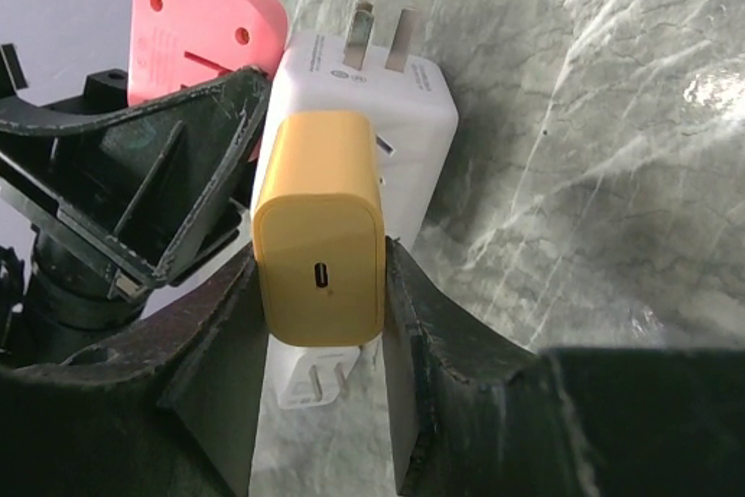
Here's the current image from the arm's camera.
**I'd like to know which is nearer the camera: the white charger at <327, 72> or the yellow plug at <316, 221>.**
The yellow plug

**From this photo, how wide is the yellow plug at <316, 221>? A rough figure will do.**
3 cm

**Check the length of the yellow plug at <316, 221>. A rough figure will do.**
6 cm

